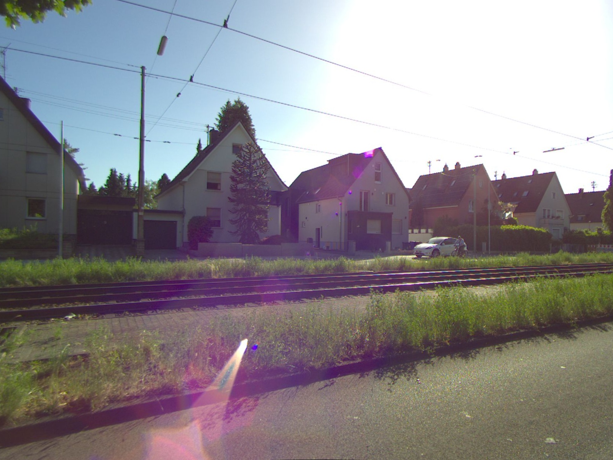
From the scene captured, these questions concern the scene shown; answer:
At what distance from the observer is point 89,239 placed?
27.3 m

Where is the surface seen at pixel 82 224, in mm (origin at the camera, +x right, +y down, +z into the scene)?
(-15739, -409, 27168)

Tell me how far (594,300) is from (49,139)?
96.0 ft

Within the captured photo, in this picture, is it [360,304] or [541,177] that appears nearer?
[360,304]

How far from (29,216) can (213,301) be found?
74.4ft

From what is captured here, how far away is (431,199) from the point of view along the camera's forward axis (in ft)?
155

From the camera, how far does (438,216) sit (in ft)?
139

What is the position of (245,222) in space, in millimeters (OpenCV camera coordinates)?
(-4369, -489, 27426)

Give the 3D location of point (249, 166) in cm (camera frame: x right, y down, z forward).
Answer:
(-430, -467, 2902)

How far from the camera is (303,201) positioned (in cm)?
4267

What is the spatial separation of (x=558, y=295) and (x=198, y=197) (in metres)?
26.1

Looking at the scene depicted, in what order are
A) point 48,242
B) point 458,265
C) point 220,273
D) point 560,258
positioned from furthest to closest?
point 560,258
point 48,242
point 458,265
point 220,273

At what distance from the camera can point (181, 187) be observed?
98.1 feet

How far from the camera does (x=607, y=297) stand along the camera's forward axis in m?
7.72

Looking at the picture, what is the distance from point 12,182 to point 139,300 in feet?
69.6

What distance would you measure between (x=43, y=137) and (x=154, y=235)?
357 inches

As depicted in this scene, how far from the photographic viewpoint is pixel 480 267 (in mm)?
18889

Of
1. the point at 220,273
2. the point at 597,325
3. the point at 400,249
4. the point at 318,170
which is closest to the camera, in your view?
the point at 597,325

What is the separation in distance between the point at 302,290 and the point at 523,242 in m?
38.1

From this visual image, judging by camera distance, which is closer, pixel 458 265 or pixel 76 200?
pixel 458 265

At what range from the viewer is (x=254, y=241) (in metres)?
28.1

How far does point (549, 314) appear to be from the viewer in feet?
21.1

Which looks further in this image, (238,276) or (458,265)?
(458,265)
